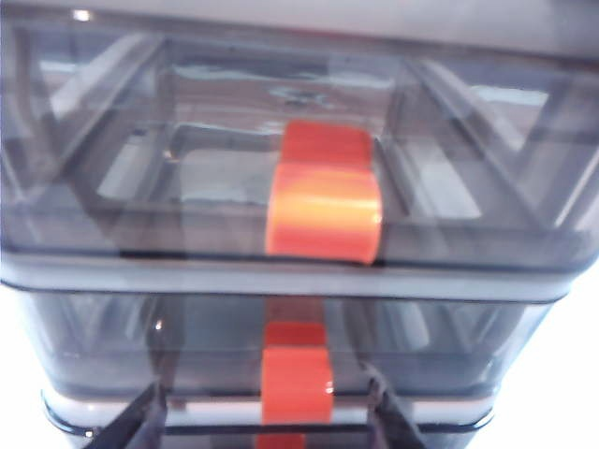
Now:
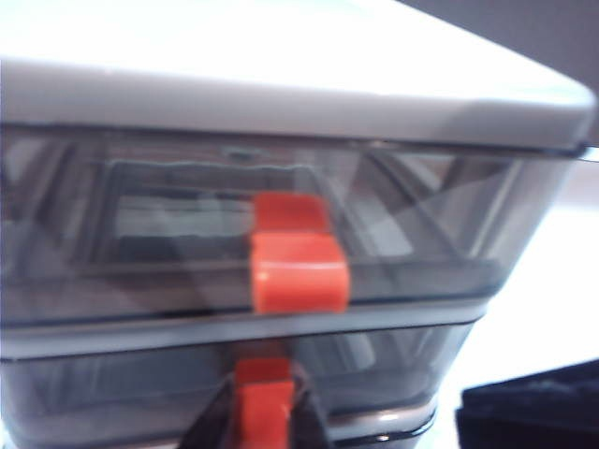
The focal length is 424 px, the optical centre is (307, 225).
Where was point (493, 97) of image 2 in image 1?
out of view
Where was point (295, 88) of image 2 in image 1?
out of view
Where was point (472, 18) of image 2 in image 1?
out of view
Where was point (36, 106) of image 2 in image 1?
out of view
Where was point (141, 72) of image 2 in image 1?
out of view
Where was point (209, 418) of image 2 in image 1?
on the gripper
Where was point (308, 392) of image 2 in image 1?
on the gripper
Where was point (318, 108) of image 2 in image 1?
out of view
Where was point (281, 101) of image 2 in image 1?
out of view
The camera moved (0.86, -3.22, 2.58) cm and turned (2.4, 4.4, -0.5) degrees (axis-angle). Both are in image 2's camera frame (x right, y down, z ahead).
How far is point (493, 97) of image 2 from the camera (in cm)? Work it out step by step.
Same point in image 1: out of view, so can't triangulate
Depth by eye ≈ 8.5 cm
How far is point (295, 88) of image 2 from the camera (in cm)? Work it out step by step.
Same point in image 1: out of view, so can't triangulate
Depth by eye ≈ 7.5 cm
